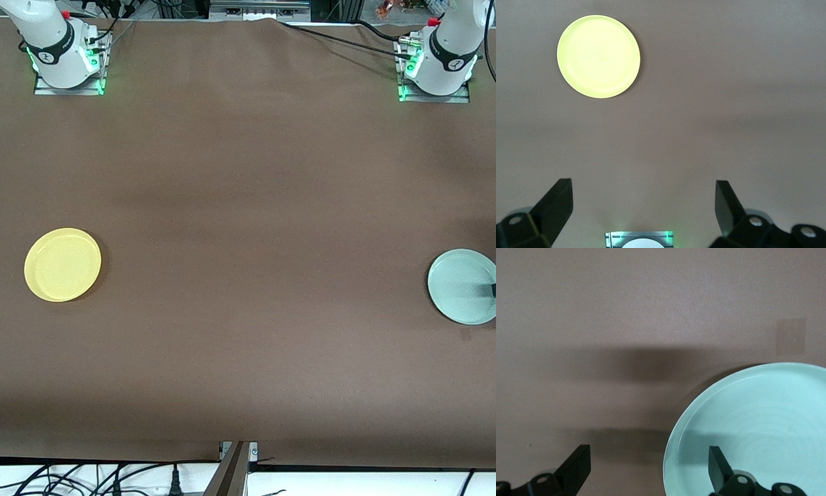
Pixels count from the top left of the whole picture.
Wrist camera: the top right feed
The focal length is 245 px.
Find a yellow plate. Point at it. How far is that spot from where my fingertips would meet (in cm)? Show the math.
Where the fingertips would meet: pixel (646, 186), depth ≈ 16.4 cm
Yellow plate: pixel (599, 57), depth ≈ 55.9 cm
Forward = object depth - fingertip depth = 55.9 - 16.4 = 39.5 cm
Right of the fingertips ≈ -13.5 cm
Down from the fingertips ≈ -15.2 cm
Total distance = sqrt(forward^2 + right^2 + down^2) = sqrt(39.5^2 + (-13.5)^2 + (-15.2)^2) = 44.4 cm
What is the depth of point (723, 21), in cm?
54.5
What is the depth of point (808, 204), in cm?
67.8
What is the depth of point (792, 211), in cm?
68.3
